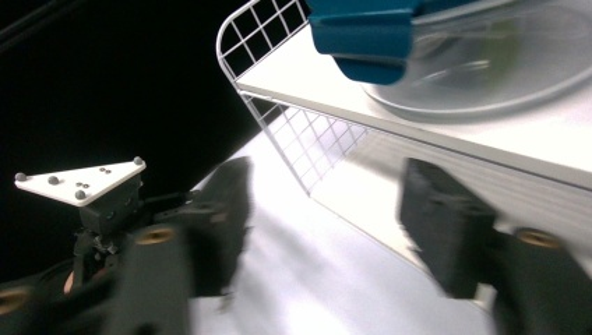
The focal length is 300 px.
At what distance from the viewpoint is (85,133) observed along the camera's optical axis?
0.947 meters

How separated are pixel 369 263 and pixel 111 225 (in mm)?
253

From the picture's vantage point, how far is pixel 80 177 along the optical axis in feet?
0.802

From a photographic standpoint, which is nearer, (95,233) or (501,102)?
(501,102)

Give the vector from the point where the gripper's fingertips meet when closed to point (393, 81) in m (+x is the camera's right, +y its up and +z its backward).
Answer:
(0.030, 0.042, -0.007)

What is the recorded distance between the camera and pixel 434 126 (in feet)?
0.487

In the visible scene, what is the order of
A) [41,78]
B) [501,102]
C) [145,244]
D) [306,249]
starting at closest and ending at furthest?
[145,244], [501,102], [306,249], [41,78]

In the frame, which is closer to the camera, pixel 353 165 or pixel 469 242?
pixel 469 242

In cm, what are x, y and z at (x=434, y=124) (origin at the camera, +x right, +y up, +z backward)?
(6.9, 2.1, -14.9)

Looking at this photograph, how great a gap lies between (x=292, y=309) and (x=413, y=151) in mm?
240

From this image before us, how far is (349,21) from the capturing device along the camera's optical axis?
0.116 metres

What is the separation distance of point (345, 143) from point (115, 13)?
0.876 m

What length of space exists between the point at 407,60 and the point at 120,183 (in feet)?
0.789

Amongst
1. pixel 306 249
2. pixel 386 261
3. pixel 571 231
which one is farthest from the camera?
pixel 306 249

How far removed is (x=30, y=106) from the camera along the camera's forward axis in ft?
2.868

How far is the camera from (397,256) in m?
0.320

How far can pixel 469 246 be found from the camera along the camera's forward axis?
68 millimetres

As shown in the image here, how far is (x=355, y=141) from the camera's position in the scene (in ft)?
1.473

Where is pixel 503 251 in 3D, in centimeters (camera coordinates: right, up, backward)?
(4.3, -1.7, -6.2)

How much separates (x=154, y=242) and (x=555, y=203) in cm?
33.9

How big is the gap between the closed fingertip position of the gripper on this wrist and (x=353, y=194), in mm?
279

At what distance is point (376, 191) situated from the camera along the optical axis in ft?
1.212

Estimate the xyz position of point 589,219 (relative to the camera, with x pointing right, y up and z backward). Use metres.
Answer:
(0.248, -0.043, -0.253)

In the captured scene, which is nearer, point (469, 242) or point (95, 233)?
point (469, 242)

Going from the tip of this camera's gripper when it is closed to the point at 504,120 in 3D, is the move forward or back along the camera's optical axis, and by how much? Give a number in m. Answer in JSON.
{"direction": "forward", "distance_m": 0.021}

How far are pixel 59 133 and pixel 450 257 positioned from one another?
114.3 centimetres

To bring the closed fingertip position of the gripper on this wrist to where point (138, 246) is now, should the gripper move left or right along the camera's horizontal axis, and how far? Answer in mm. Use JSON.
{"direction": "left", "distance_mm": 43}
